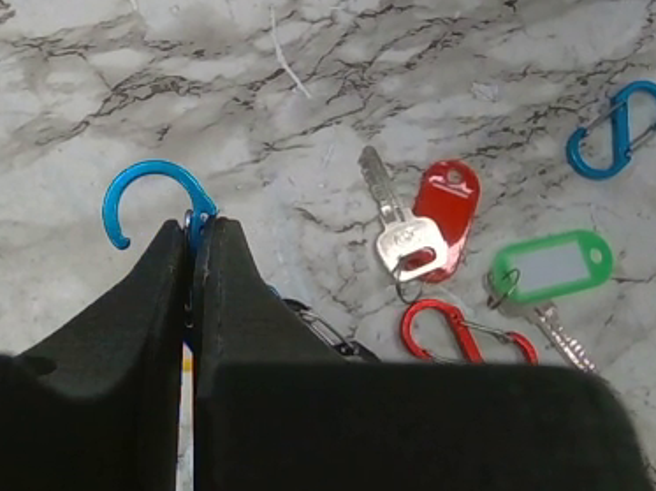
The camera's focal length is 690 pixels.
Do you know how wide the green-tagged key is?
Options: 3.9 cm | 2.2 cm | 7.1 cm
2.2 cm

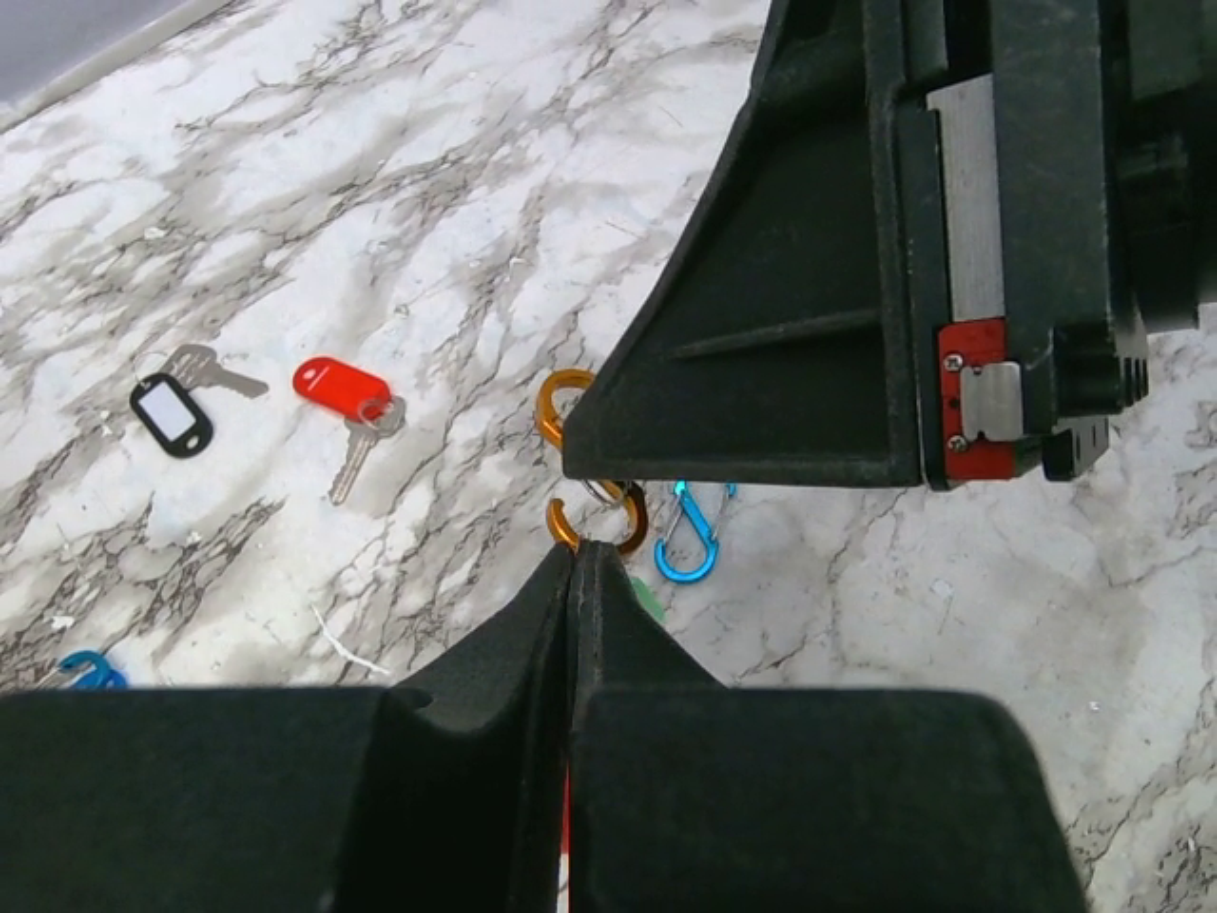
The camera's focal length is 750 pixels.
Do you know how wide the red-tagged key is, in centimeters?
2.0 cm

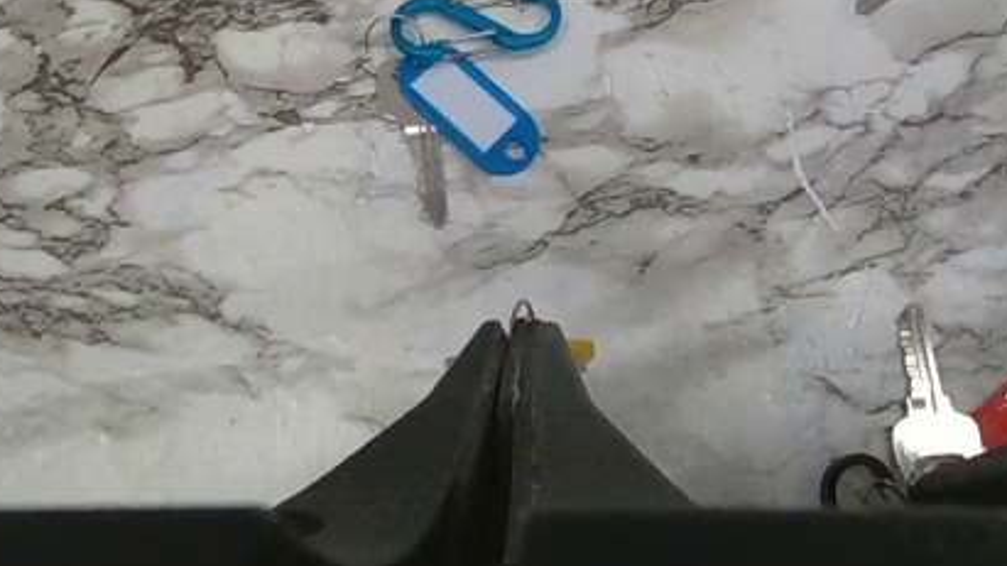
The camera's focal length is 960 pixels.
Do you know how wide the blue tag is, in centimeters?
2.2 cm

